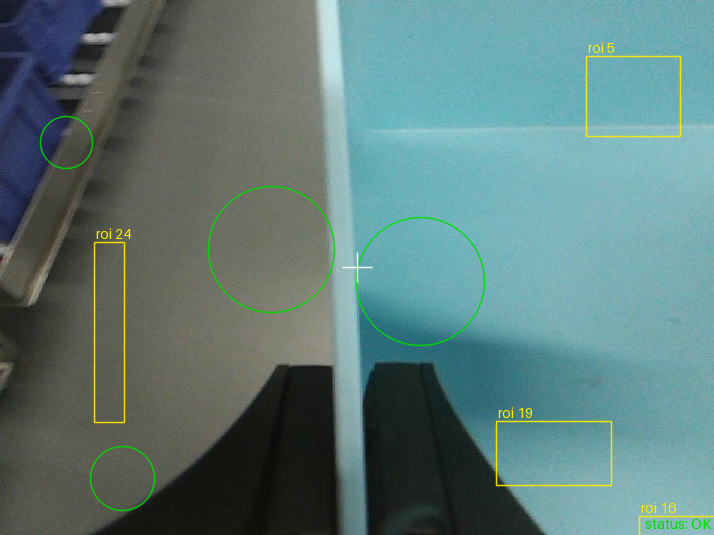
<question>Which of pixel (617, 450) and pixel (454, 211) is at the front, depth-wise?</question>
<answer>Pixel (617, 450) is the nearer one.</answer>
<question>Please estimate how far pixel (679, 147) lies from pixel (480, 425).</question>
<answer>13.2 cm</answer>
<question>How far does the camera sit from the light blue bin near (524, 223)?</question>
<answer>Around 20.5 cm.</answer>
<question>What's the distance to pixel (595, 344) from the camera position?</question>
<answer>Looks like 19.0 cm.</answer>
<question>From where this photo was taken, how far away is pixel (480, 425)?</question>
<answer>It's roughly 18.4 cm from the lens.</answer>
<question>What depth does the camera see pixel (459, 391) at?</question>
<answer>About 18.8 cm.</answer>
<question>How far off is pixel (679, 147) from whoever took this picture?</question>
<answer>I'd estimate 21.4 cm.</answer>
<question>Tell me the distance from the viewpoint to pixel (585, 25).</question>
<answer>Its depth is about 19.0 cm.</answer>
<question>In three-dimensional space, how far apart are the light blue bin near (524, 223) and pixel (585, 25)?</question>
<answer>7.1 cm or so.</answer>
